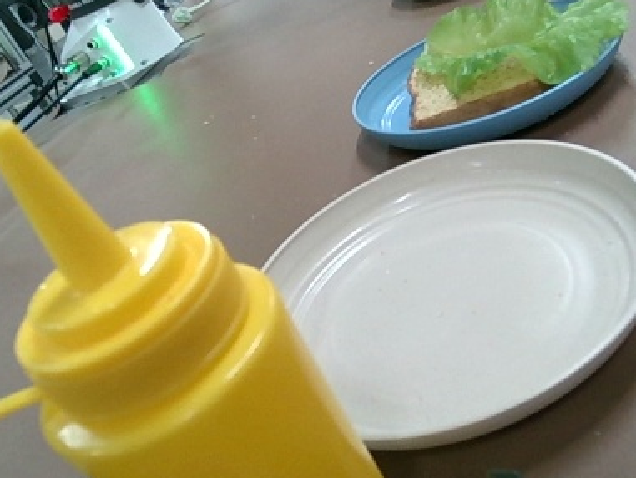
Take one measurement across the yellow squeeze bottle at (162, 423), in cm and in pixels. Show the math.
Physical span: about 4.1 cm
Edge pixels: (83, 471), (302, 342)
Span in the image = sqrt((302 - 83)^2 + (471 - 342)^2) = 254 px
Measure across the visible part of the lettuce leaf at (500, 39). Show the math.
Physical span: about 15.1 cm
Edge pixels: (424, 51), (626, 22)
Span in the image = sqrt((626 - 424)^2 + (51 - 22)^2) = 204 px
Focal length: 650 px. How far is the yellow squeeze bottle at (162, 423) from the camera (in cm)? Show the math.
Distance from the camera = focal length * physical span / span in the image = 650 * 4.1 / 254 = 10.5 cm
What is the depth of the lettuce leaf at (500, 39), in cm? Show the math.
Distance from the camera = focal length * physical span / span in the image = 650 * 15.1 / 204 = 48.1 cm
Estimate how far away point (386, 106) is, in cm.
49.7
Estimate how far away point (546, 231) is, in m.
0.311
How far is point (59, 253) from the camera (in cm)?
10.1
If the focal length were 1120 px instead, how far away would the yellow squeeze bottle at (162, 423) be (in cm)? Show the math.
Distance from the camera = focal length * physical span / span in the image = 1120 * 4.1 / 254 = 18.1 cm
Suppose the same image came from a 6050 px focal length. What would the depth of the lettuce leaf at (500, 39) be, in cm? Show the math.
Distance from the camera = focal length * physical span / span in the image = 6050 * 15.1 / 204 = 447.8 cm
